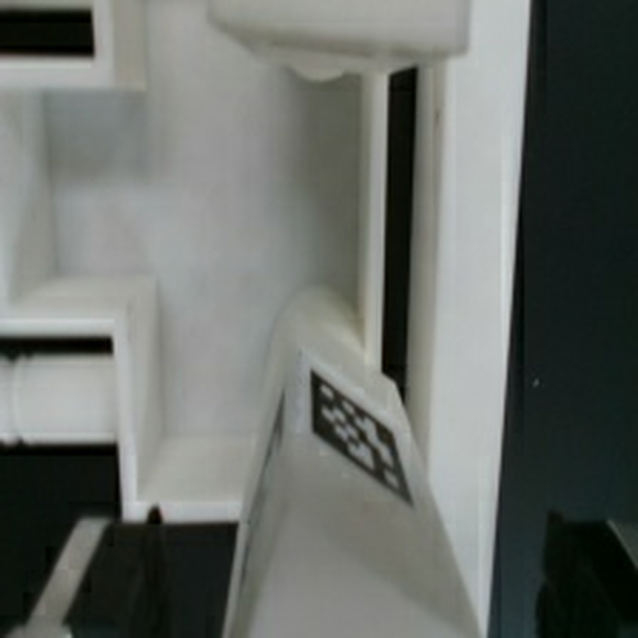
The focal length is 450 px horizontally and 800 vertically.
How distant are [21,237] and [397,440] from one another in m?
0.106

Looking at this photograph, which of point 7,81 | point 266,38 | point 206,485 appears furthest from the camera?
point 206,485

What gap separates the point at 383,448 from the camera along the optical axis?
0.091 metres

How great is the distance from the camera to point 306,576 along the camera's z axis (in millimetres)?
61

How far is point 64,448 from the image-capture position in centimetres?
15.1

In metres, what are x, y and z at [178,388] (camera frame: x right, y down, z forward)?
(-0.048, 0.014, 0.150)

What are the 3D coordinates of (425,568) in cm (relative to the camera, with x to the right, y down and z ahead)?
(1.6, 2.2, 6.9)

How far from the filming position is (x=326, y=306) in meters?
0.140

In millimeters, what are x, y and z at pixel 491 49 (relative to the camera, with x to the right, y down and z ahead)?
(42, -37, 113)

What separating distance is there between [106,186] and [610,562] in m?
0.138

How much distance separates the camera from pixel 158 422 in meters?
0.146

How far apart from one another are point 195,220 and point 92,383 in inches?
1.58

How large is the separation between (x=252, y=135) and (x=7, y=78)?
0.063 meters

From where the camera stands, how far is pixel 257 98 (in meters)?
0.138

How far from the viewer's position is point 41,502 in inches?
6.06

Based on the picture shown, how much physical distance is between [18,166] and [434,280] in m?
0.114

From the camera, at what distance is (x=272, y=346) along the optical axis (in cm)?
14.7

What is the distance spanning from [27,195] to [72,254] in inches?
0.70

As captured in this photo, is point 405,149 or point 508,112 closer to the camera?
point 508,112

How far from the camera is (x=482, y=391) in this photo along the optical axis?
0.124 m

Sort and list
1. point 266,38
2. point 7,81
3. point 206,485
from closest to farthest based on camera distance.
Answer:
point 266,38 → point 7,81 → point 206,485

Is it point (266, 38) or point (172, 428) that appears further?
point (172, 428)

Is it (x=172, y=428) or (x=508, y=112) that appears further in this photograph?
(x=172, y=428)
